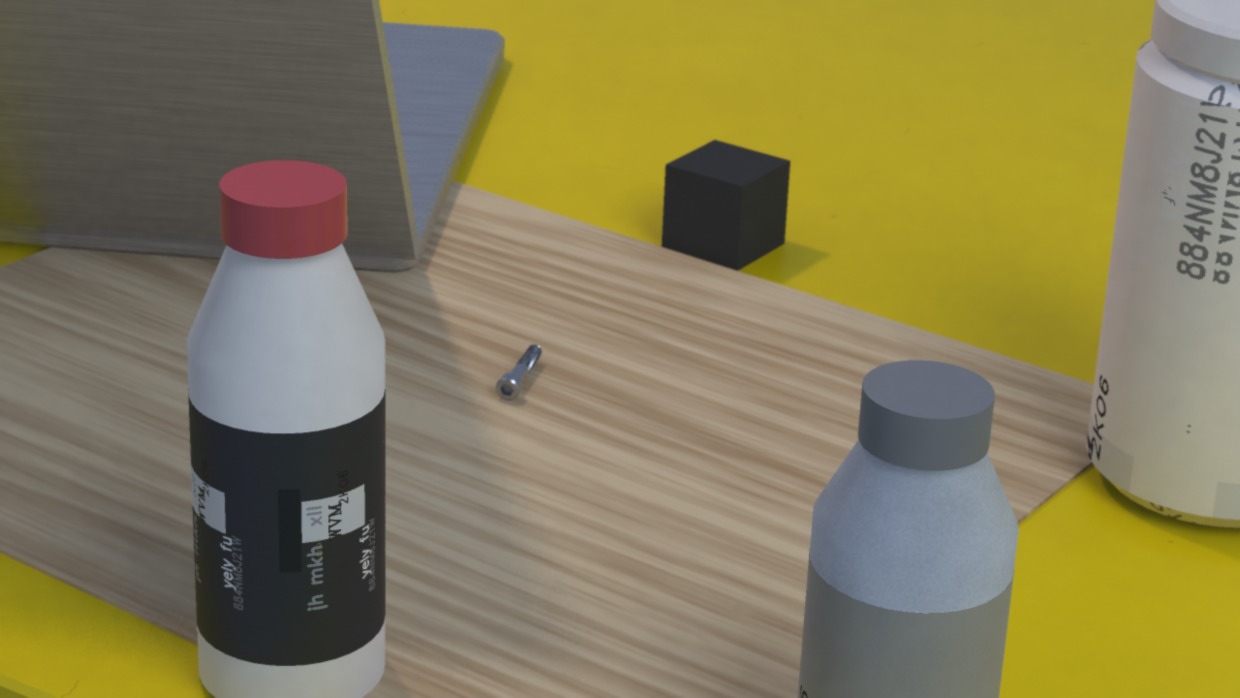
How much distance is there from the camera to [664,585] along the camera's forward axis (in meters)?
0.717

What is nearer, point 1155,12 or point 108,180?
point 1155,12

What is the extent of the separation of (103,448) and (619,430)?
0.157 metres

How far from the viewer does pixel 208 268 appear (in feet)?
2.949

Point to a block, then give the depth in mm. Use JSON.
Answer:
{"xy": [726, 204], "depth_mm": 910}

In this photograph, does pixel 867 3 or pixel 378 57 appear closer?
pixel 378 57

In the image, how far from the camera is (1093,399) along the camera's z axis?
2.559 feet

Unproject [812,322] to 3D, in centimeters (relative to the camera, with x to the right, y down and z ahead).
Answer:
(6.5, -0.9, 87.7)

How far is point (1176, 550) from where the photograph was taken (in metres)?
0.748

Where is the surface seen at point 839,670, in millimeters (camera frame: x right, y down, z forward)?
(51, 74, 599)

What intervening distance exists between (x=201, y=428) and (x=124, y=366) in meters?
0.208

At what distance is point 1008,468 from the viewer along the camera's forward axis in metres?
0.787

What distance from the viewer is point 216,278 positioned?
0.620m

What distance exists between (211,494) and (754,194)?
12.96 inches

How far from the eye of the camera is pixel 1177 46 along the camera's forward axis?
0.713m

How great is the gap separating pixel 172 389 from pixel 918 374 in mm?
303

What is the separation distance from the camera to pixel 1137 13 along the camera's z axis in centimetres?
120.6

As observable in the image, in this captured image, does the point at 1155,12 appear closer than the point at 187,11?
Yes
